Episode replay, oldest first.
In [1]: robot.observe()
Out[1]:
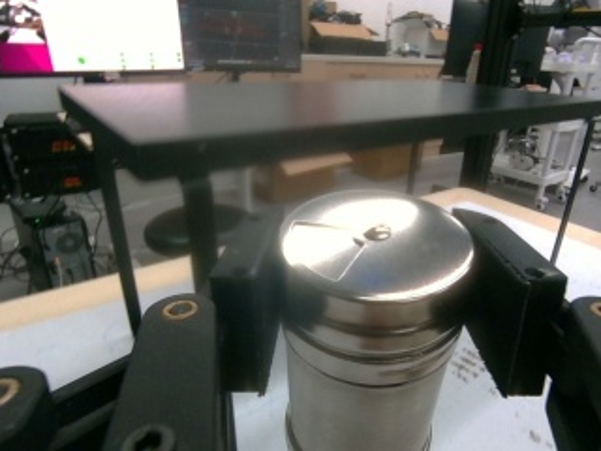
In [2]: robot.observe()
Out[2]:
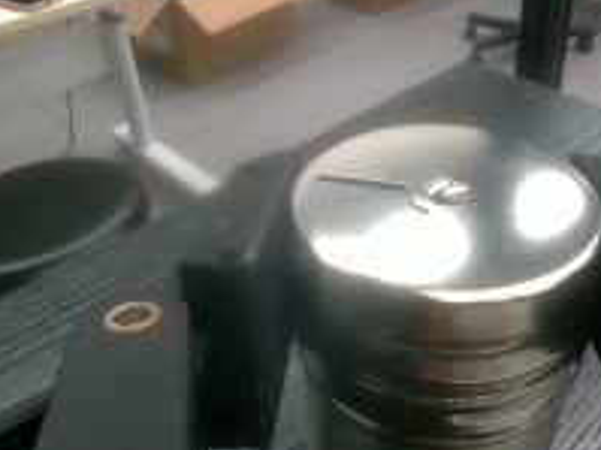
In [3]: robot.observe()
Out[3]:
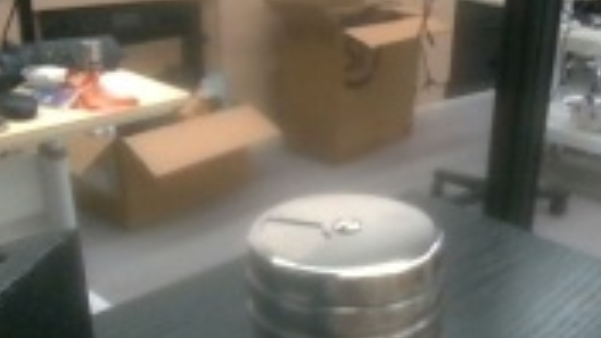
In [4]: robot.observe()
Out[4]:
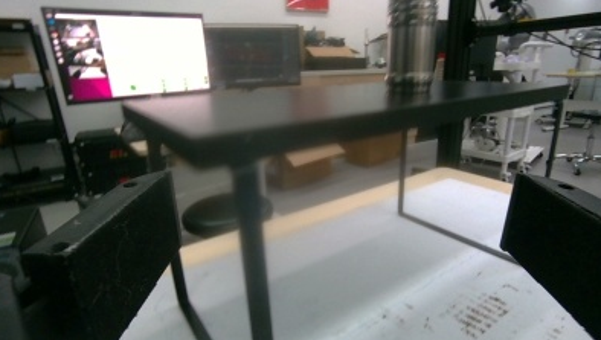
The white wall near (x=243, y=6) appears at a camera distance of two hundred ninety centimetres.
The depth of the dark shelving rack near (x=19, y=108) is two hundred forty centimetres.
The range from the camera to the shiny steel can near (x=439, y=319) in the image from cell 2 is six centimetres.
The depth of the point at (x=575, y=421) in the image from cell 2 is fourteen centimetres.
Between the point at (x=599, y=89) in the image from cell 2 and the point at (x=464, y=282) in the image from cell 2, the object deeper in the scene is the point at (x=599, y=89) in the image from cell 2.
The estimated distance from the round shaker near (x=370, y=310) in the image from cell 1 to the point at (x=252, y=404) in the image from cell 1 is twenty-eight centimetres.
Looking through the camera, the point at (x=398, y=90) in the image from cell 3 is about two hundred ninety centimetres away.
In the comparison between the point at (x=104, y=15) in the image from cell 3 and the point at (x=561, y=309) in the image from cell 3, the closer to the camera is the point at (x=561, y=309) in the image from cell 3.
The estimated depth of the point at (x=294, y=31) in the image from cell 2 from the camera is two hundred forty-five centimetres.
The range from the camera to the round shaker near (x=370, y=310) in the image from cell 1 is six centimetres.
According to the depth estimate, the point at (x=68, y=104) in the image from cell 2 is two hundred thirteen centimetres from the camera.
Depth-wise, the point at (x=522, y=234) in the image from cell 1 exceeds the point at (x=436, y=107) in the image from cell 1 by thirty-four centimetres.
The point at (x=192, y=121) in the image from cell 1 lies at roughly nineteen centimetres from the camera.
